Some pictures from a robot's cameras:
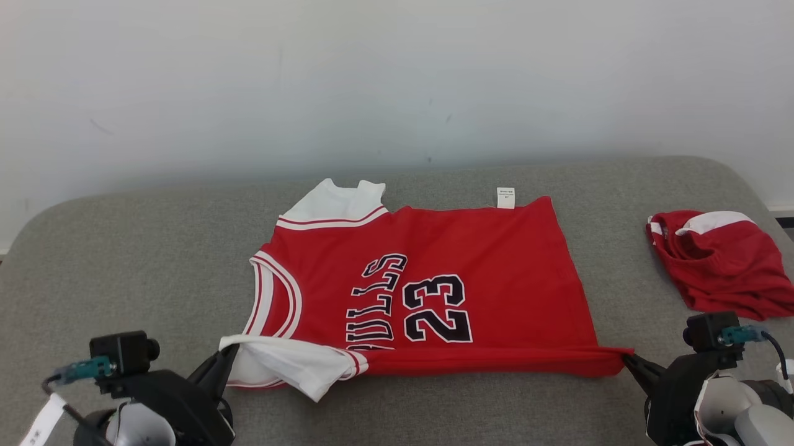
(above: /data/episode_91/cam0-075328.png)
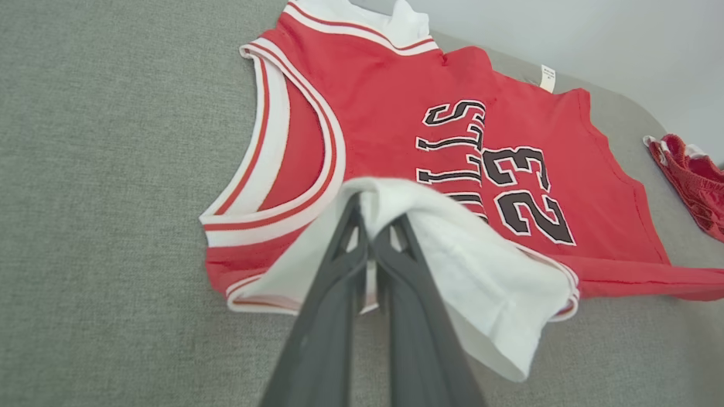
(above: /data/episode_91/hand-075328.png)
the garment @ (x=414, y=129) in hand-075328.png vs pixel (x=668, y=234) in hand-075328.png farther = Pixel (x=668, y=234) in hand-075328.png.
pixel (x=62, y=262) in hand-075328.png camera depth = 16 centimetres.
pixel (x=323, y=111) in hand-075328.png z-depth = 25 centimetres.
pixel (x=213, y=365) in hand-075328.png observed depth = 17 centimetres.
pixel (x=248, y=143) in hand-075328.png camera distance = 22 centimetres.
